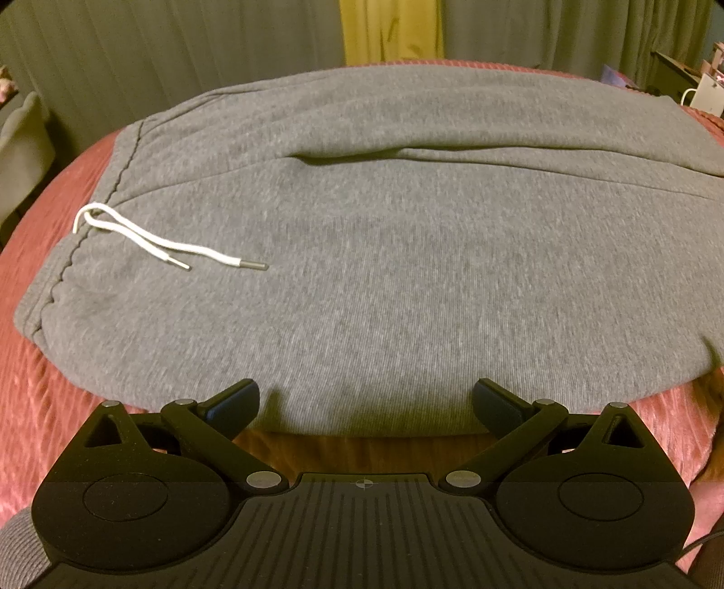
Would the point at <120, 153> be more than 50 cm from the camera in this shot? Nope
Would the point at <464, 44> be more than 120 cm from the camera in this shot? Nope
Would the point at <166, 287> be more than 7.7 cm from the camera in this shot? Yep
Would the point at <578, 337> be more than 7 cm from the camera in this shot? Yep
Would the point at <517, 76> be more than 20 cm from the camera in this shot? Yep
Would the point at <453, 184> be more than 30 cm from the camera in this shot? Nope
